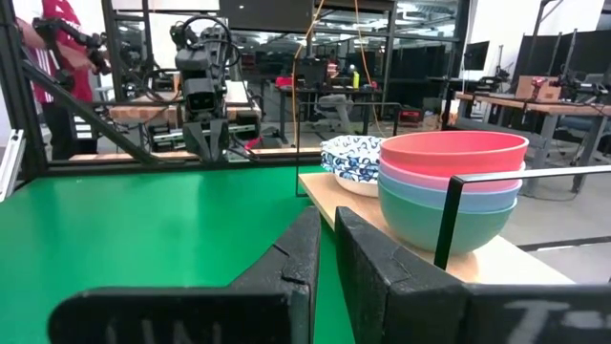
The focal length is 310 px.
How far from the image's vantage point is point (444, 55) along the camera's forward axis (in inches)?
183.09

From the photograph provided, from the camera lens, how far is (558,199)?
2796 millimetres

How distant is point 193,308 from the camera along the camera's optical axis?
0.034 metres

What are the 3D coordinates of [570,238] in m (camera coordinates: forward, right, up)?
(2.137, 1.858, -0.458)

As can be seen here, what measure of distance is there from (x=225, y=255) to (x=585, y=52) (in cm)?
423.5

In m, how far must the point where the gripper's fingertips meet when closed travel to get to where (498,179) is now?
0.149

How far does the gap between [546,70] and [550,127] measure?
3.154ft

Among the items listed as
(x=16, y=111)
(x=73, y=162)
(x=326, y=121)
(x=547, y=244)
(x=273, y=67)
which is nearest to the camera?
(x=16, y=111)

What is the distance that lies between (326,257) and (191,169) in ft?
1.454

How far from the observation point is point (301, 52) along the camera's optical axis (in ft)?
14.449

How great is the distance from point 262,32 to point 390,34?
6.123 feet

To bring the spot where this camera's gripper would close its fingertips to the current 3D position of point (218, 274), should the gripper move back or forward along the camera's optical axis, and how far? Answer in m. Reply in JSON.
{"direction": "forward", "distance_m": 0.258}

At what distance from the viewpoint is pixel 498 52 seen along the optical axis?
4107 mm

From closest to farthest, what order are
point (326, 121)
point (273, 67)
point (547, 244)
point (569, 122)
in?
point (547, 244) < point (569, 122) < point (273, 67) < point (326, 121)

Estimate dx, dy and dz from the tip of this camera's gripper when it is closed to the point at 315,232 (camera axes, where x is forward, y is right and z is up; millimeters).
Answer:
(-26, -8, 3)

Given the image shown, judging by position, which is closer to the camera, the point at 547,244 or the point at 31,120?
the point at 31,120

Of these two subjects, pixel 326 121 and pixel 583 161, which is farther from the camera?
pixel 326 121

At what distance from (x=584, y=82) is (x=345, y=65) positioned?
9.034 ft

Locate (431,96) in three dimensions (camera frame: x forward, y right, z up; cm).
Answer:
(488.8, 202.4, 121.2)

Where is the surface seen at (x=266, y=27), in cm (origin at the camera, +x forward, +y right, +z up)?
(427.3, -51.5, 201.1)

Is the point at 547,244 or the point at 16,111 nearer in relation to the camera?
the point at 16,111

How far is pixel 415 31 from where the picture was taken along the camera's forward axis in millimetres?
4639

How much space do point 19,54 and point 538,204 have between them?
3.388 m

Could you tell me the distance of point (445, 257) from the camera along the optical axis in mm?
204

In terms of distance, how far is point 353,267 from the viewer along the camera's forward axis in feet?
0.273

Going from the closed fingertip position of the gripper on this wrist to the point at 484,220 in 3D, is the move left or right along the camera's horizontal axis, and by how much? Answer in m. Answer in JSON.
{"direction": "right", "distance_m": 0.156}

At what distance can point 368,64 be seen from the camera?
464.8 centimetres
